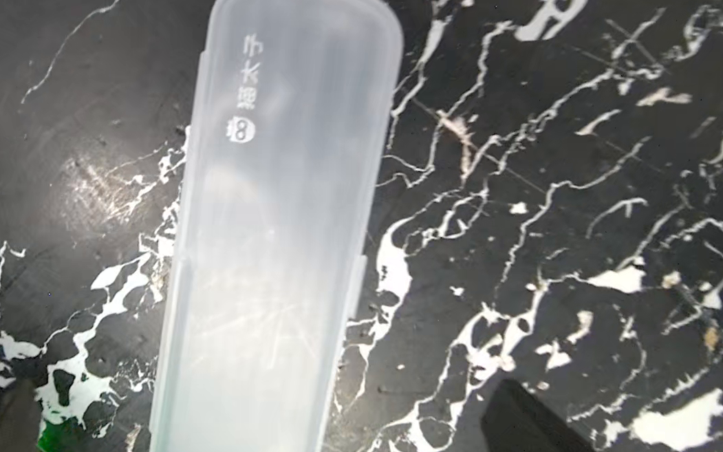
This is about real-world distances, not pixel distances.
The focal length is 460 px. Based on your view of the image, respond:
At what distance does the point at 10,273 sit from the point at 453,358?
7.84 inches

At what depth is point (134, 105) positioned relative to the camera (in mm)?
171

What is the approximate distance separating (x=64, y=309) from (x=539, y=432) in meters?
0.187

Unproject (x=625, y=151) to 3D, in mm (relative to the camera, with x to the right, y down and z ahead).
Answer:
(106, -31, 216)

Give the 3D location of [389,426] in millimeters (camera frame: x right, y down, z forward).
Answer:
(9, 83, 235)

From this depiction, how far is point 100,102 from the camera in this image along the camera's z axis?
16.8 cm

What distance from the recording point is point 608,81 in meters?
0.206

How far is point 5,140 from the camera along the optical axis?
0.540 feet

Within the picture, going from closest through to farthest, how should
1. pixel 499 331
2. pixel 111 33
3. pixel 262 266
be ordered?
1. pixel 111 33
2. pixel 262 266
3. pixel 499 331

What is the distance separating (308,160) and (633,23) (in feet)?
0.457

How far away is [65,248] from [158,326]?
0.052m

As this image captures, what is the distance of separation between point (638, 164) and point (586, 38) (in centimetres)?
5.5

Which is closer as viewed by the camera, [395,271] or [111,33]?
[111,33]

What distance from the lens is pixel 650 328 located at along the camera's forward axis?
0.796ft

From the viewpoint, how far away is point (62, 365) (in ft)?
0.651

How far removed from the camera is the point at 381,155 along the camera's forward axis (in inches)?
7.75

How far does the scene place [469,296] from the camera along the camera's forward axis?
22.3 centimetres

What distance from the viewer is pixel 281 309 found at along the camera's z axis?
0.206 metres

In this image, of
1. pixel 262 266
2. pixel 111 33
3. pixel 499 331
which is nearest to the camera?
pixel 111 33

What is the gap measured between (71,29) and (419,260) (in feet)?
0.561

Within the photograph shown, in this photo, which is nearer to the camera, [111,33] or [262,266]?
[111,33]

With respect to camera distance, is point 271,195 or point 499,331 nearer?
point 271,195

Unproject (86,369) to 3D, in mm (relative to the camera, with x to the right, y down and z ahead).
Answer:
(-125, 62, 201)
